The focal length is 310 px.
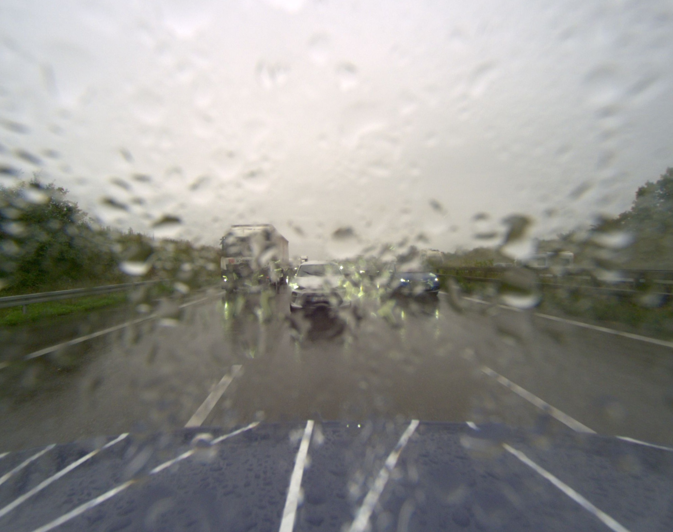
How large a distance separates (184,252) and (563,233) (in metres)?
58.3

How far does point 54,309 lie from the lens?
34.6ft

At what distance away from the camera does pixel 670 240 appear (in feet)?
115

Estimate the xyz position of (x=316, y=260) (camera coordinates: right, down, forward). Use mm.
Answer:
(-3083, -769, 42966)

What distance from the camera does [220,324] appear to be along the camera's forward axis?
8.44 metres

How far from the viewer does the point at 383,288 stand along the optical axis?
16471 mm

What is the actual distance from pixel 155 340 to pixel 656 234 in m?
51.4

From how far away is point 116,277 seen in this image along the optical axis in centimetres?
1841

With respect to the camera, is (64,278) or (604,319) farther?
(64,278)

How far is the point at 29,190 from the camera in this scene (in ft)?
48.9

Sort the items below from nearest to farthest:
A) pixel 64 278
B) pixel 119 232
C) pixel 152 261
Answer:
pixel 64 278
pixel 152 261
pixel 119 232

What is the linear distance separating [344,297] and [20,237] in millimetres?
14881

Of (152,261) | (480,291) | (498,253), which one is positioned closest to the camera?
(480,291)

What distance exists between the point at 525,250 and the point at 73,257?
6177 centimetres

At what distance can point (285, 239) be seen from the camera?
27.5 m

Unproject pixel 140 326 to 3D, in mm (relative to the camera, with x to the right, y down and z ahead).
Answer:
(-5671, 1739, 8436)

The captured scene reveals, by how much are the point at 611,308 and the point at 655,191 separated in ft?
200

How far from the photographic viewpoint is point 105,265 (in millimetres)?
18902

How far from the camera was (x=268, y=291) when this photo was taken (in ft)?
56.7

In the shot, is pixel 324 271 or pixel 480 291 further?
pixel 480 291

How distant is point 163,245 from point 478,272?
102 feet

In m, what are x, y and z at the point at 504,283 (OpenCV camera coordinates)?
(6.23, 0.67, 12.27)

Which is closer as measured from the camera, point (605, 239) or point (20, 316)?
point (20, 316)
